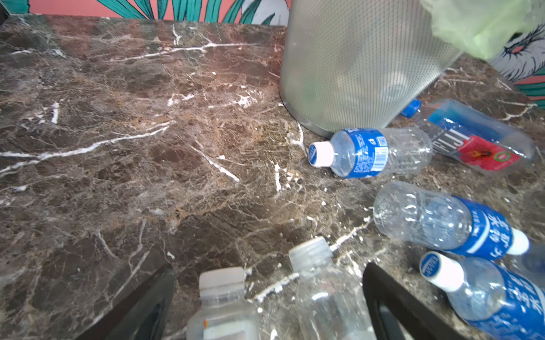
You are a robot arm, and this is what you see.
Viewing this photo on a small screen that starts at the top and scrolls down, which of the Pocari bottle at 440,221 or the white-capped blue-labelled bottle at 362,152 comes into view last?
Answer:
the Pocari bottle
If the robot grabbed at the view's centre and missed the white-capped blue-labelled bottle at 362,152, which way should the next attempt move, left or right?
Answer:
right
In OpenGL-style texture coordinates with v = 0 at the bottom of the image, which has the smaller v, the Pocari bottle at 440,221 or the white-capped blue-labelled bottle at 362,152?
Answer:
the Pocari bottle
